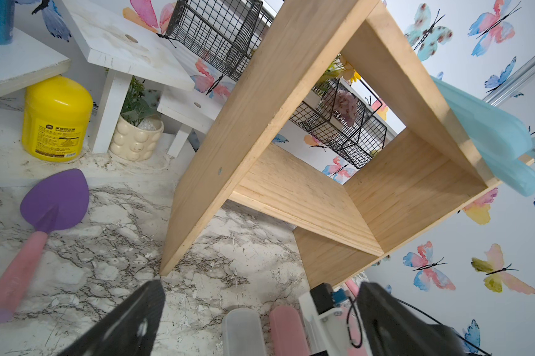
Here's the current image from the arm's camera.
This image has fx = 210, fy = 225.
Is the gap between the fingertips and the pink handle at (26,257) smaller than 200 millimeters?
No.

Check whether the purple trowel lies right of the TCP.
No.

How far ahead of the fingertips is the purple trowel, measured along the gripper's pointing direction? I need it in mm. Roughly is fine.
192 millimeters more.

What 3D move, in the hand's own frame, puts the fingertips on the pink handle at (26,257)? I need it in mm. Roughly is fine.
Shift 279 millimeters left, 108 millimeters down and 118 millimeters forward.

